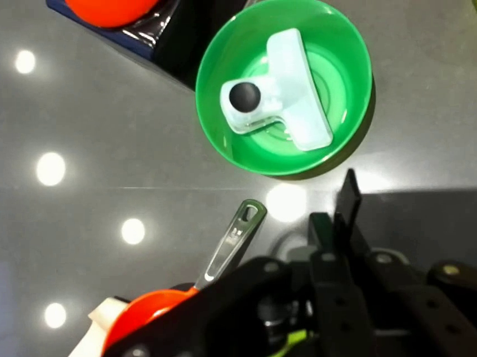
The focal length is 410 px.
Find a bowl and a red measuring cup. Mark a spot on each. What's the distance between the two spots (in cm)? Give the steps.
Bowl: pixel (262, 151), depth ~ 31.7 cm
Red measuring cup: pixel (158, 301), depth ~ 31.0 cm
Difference in the image plane ~ 13.9 cm
Depth difference = 31.7 - 31.0 = 0.7 cm
Straight-line distance = sqrt(difference in the image plane**2 + depth difference**2) = sqrt(13.9**2 + 0.7**2) = 13.9 cm
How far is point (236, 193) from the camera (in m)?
0.332
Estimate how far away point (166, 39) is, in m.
0.273
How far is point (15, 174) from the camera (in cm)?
40.7
